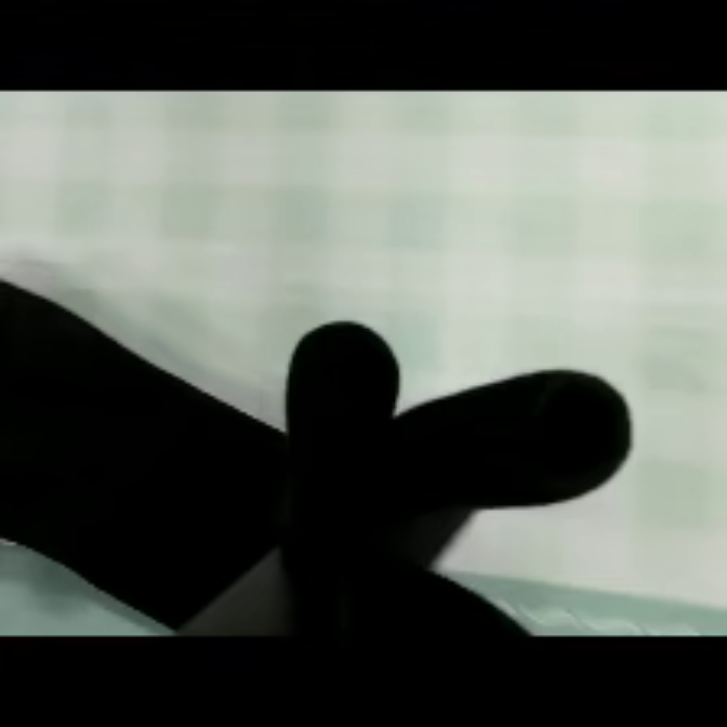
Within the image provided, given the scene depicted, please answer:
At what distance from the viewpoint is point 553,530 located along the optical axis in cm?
42.8

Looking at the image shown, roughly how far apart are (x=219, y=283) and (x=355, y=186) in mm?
110

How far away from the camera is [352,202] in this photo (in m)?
0.484

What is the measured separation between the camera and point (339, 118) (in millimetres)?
492

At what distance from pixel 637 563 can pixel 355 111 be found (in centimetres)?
33.0

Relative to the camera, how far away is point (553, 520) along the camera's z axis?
428 mm

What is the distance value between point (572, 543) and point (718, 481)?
0.292 feet

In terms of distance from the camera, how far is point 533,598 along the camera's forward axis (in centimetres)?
42.3

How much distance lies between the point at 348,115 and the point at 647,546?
0.326 meters

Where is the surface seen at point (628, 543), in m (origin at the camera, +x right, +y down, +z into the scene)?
(0.177, 0.079, 0.423)

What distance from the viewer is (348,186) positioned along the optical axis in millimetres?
486

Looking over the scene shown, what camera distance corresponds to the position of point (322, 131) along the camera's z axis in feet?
1.616

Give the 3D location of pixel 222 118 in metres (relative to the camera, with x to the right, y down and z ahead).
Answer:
(-0.063, -0.192, 0.500)

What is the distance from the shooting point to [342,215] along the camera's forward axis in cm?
48.3

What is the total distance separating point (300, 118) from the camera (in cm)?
49.2

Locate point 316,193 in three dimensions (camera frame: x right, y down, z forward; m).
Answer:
(0.001, -0.138, 0.486)
